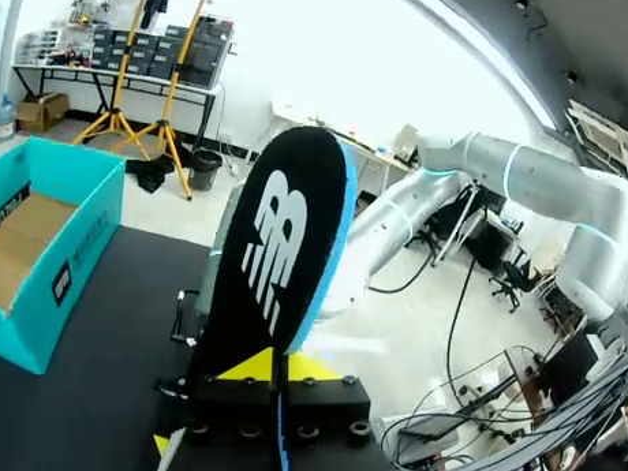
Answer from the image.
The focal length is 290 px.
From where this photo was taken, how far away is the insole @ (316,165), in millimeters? Approximately 122mm.
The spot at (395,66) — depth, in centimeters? That's 259.5cm.
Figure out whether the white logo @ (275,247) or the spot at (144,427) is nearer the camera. Closer: the white logo @ (275,247)
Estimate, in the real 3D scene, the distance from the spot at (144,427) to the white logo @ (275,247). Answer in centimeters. Around 35.5cm.
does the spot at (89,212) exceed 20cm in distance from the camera yes
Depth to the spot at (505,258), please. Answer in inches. Roughly 150.1in from the viewpoint.
